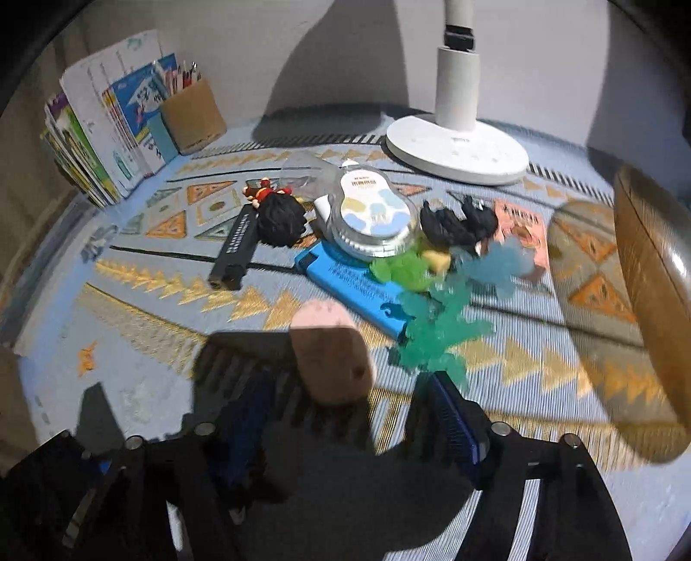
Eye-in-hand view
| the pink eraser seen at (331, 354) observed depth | 12.4 centimeters |
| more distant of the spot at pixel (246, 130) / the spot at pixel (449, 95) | the spot at pixel (246, 130) |
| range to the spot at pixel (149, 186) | 31.4 centimeters |
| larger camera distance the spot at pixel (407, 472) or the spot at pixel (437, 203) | the spot at pixel (437, 203) |
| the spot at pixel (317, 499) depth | 9.8 centimeters |
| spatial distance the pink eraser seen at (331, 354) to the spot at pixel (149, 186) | 43.3 centimeters |
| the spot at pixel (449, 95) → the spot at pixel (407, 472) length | 32.5 centimeters |
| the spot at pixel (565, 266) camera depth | 14.7 centimeters |
